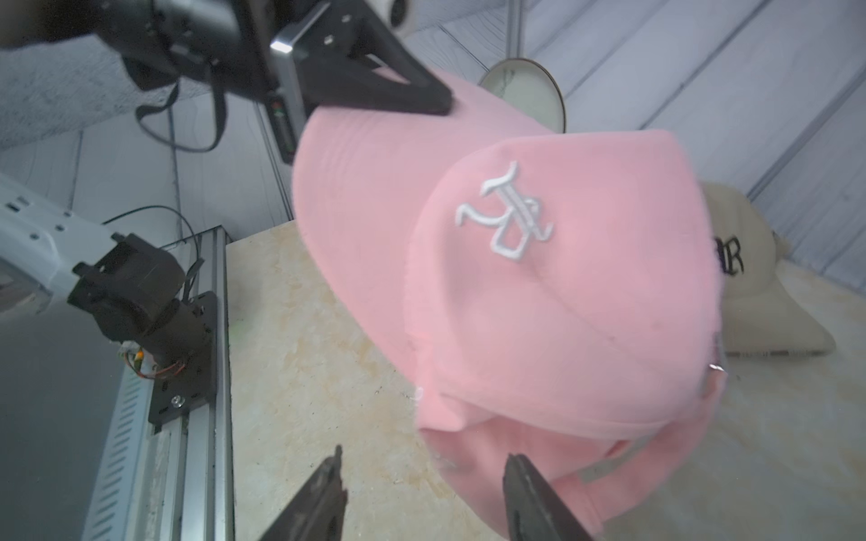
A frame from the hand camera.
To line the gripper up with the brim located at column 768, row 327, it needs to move 327 millimeters right.
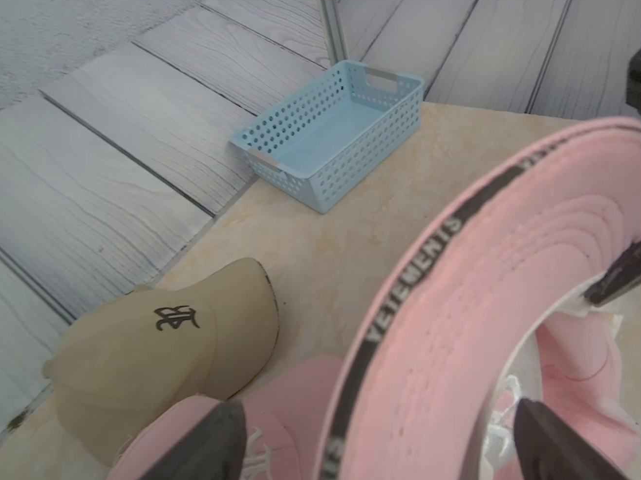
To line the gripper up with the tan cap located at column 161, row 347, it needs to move 209 millimeters left.
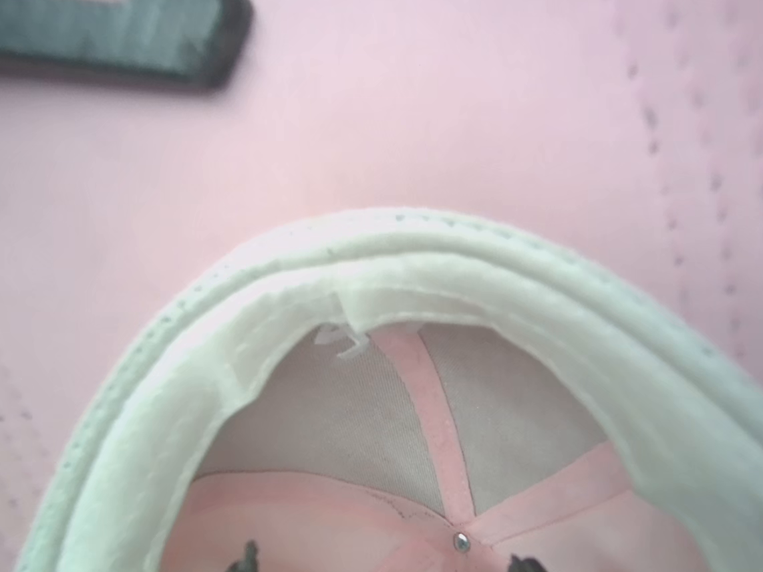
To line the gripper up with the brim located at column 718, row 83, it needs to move 38 millimeters right.
